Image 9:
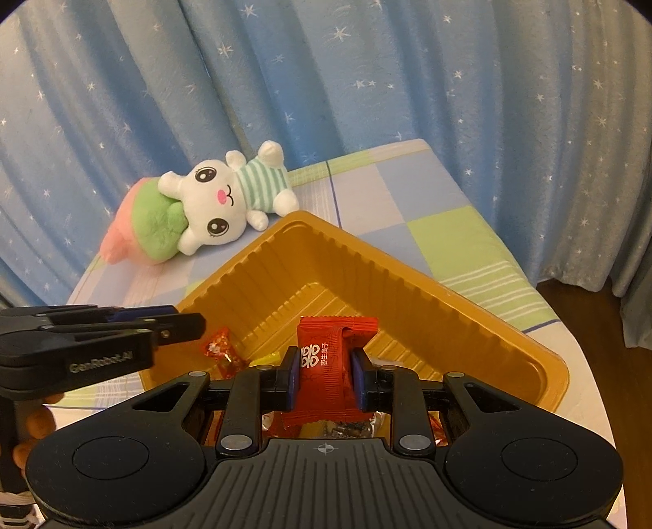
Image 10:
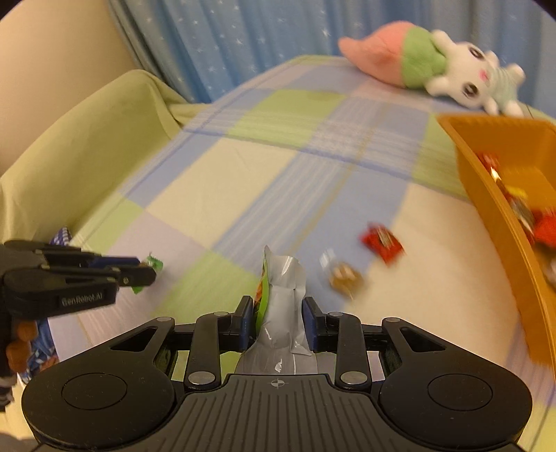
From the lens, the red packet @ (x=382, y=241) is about 203mm away.
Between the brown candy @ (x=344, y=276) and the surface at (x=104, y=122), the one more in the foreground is the brown candy @ (x=344, y=276).
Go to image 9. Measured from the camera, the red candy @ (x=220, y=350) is 263mm away.
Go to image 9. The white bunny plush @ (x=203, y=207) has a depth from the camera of 377mm.
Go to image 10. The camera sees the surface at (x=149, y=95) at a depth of 1010mm.
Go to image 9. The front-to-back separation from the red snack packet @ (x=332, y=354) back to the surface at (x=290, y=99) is 398mm.
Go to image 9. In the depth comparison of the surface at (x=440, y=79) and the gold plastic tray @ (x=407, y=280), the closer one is the gold plastic tray @ (x=407, y=280).
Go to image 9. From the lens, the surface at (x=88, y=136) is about 477mm away.
